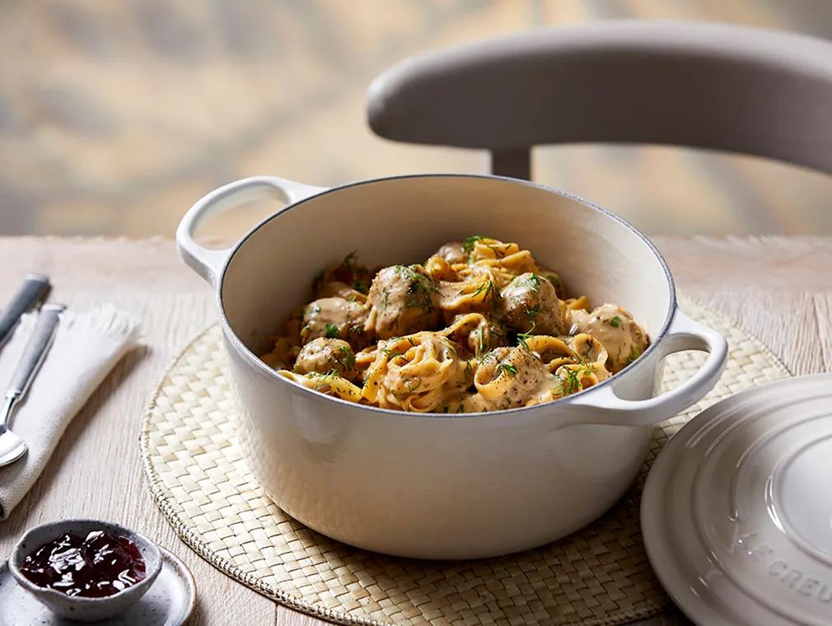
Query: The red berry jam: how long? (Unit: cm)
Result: 6.1 centimeters
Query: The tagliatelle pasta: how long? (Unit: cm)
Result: 20.6 centimeters
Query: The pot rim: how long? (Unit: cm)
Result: 23.2 centimeters
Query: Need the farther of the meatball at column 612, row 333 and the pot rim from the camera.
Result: the meatball
